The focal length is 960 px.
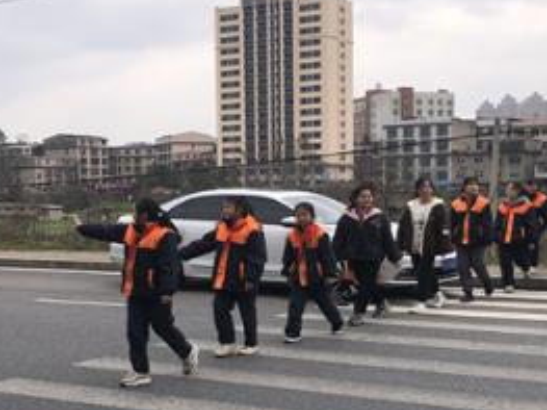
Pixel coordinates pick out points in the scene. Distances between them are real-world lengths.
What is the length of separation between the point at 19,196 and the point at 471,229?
14325 mm

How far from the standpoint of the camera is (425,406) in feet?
22.1

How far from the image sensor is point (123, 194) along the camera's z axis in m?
22.6

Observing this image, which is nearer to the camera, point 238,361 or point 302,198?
point 238,361

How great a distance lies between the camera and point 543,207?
15.7 metres

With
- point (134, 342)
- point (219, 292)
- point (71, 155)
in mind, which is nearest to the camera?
point (134, 342)

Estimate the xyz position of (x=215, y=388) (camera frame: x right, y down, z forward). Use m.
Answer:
(-0.46, 1.44, 7.50)

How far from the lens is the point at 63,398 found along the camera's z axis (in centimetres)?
714

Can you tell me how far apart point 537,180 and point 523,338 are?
24.4ft

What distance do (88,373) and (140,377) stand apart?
0.70 meters

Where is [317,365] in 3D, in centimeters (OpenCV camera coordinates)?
(38, 141, 843)

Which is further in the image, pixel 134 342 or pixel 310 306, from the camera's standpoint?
pixel 310 306

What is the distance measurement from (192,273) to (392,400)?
8.06 meters

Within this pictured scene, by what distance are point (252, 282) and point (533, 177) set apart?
904 cm

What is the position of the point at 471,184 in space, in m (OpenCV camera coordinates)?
(2.50, -0.26, 12.28)

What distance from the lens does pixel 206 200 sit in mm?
14892

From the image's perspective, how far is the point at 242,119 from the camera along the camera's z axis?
78900 mm

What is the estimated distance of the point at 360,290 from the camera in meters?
11.1

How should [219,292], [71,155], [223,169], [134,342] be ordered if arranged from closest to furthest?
1. [134,342]
2. [219,292]
3. [223,169]
4. [71,155]

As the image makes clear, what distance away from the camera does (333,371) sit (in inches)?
319

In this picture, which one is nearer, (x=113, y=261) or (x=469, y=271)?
(x=469, y=271)

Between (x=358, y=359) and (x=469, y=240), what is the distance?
4439 mm

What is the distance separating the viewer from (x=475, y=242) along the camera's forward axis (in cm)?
1264
